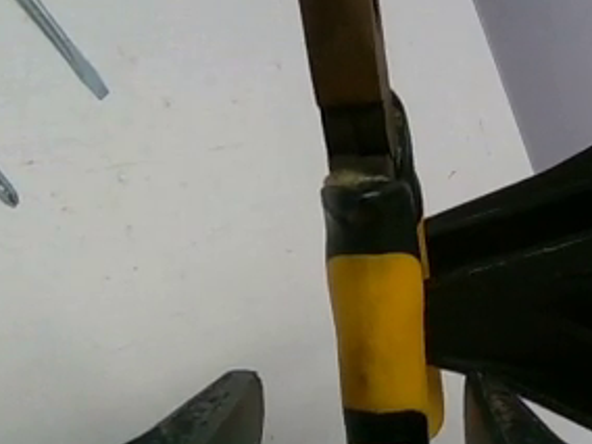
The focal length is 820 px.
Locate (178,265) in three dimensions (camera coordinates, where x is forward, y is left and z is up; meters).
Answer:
(0.361, 0.050, -0.019)

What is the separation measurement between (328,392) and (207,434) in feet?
0.971

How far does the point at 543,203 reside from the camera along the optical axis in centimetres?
16.3

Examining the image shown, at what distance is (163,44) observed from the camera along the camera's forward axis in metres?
0.392

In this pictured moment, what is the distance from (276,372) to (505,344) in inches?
8.97

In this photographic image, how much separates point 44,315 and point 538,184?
8.23 inches

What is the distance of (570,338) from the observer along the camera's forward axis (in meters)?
0.159

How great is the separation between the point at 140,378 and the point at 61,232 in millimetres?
65

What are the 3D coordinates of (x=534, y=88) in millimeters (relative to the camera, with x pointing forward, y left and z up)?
(673, -198, 110)

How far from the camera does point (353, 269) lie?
0.125 m

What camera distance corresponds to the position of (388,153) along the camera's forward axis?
12.0 cm

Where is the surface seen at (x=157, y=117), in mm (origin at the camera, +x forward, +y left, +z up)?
(377, 60, 45)

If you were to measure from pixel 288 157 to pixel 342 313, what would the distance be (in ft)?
0.997

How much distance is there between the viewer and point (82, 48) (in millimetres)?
359

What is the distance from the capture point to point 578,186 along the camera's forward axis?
6.32 inches

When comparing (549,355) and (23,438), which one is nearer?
(549,355)

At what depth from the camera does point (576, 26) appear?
640 millimetres

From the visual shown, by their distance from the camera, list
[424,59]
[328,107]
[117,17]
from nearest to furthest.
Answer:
[328,107], [117,17], [424,59]

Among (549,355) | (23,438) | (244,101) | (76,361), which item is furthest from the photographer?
(244,101)

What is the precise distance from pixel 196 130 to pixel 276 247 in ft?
0.218

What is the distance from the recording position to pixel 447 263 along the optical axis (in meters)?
0.174

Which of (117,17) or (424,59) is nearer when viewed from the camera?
(117,17)
